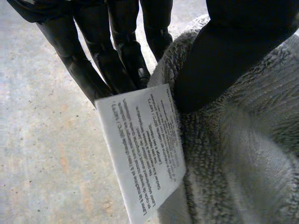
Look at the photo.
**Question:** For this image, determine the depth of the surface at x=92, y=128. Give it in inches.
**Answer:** Approximately 26.5 in

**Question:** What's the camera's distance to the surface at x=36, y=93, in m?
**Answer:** Approximately 0.704 m

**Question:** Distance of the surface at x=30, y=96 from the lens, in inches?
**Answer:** Approximately 27.4 in

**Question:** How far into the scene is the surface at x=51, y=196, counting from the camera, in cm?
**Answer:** Approximately 57.1 cm

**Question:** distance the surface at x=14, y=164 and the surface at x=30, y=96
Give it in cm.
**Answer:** Approximately 25.3 cm

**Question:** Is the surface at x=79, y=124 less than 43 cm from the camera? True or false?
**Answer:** False

